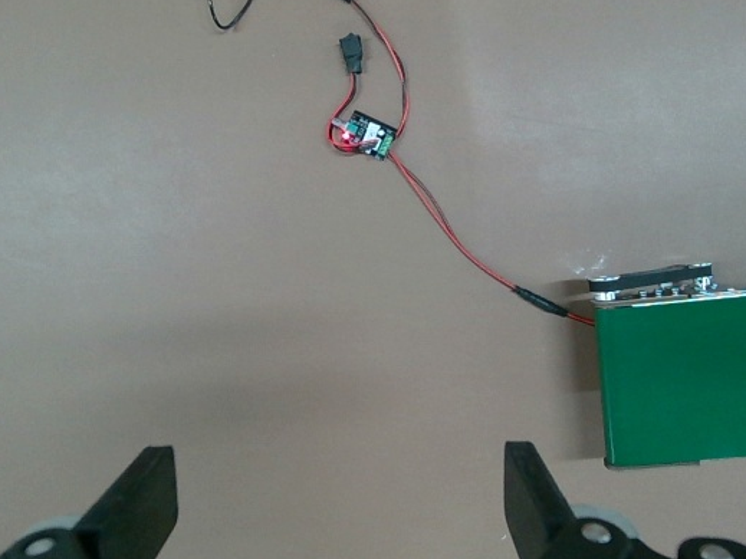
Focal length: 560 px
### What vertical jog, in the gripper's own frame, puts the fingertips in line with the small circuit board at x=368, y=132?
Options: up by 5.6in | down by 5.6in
up by 5.6in

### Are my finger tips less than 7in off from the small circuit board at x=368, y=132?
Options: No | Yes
No

